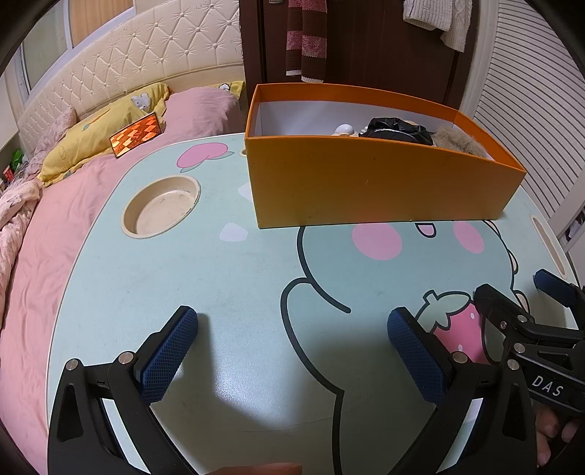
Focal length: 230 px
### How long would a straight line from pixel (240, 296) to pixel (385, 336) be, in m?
Roughly 0.083 m

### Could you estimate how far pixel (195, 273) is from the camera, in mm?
Roughly 129 mm

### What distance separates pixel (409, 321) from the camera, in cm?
Roughly 8.7 cm

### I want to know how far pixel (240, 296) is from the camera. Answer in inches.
Roughly 4.7 in

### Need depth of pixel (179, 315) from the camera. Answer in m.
Roughly 0.091 m

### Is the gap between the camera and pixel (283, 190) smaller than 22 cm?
Yes

